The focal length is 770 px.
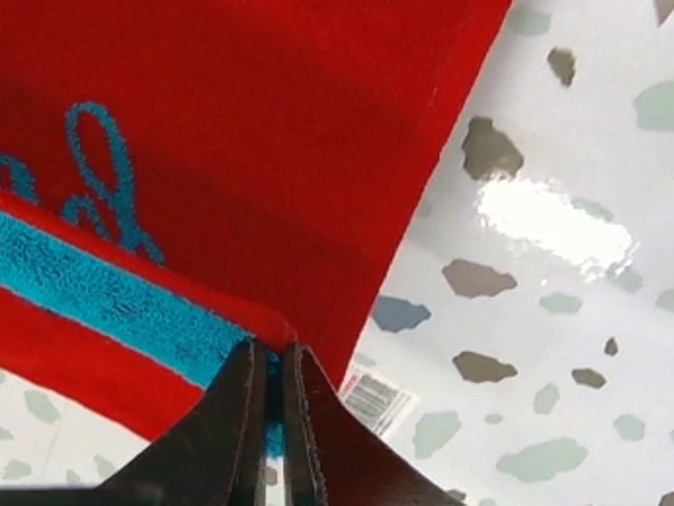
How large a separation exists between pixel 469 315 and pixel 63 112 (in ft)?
0.430

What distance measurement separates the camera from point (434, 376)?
24.5 centimetres

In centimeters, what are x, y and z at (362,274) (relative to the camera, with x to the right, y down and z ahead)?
(0.7, 0.6, 21.8)

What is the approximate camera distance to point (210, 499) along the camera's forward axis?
0.074 m

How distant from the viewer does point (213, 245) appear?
0.216m

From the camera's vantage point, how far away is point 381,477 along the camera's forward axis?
3.26 inches

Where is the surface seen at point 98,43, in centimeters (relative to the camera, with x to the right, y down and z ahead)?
(-6.3, -5.5, 20.0)

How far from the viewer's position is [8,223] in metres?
0.140

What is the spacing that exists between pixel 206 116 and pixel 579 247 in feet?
0.360

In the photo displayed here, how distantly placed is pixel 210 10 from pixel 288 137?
38 mm

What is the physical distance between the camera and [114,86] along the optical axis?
0.203 metres

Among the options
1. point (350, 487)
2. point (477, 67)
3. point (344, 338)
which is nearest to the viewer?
point (350, 487)

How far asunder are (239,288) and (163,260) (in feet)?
0.076

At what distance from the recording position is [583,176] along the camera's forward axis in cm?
21.2

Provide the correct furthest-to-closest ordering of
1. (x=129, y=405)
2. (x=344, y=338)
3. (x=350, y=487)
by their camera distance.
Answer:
(x=129, y=405), (x=344, y=338), (x=350, y=487)

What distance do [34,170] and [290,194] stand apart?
7.2 centimetres

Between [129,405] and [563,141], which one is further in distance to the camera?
[129,405]

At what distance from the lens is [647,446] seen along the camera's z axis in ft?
0.807

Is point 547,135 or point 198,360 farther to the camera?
point 547,135

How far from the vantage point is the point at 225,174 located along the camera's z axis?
20.9 cm

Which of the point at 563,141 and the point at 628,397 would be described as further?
the point at 628,397

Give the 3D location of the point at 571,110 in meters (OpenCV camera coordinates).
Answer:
(0.061, -0.037, 0.205)
